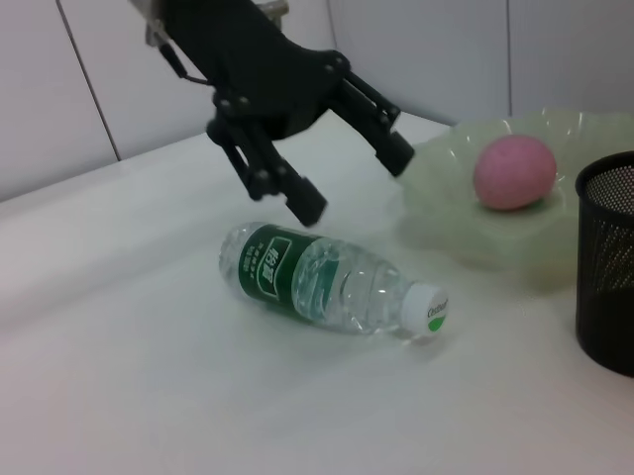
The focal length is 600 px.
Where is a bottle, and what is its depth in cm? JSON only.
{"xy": [340, 287], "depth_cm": 39.0}
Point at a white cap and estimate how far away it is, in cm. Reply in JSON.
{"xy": [426, 304], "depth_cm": 36.2}
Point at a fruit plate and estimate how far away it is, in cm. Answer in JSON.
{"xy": [533, 237], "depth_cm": 38.7}
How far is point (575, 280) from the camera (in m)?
0.424
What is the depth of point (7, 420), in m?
0.410
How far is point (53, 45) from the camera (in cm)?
75.4
